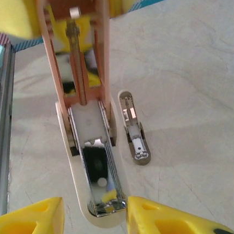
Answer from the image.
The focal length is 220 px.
- In the approach direction, what's the distance between the fingertips and the stapler near [101, 176]?
A. 3.5 cm B. 1.6 cm
- B
- lateral delta fingertips to the stapler near [101, 176]
- Right 0.4 cm.
